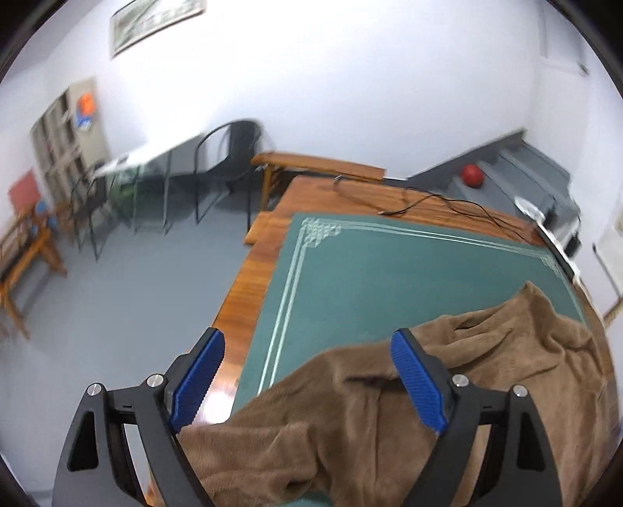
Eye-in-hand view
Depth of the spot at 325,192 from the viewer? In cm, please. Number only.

59.1

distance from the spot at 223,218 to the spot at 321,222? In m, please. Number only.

1.589

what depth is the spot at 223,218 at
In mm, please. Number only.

1873

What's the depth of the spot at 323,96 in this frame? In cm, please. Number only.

143.9

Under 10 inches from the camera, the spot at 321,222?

No.

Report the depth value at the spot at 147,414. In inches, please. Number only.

2.0

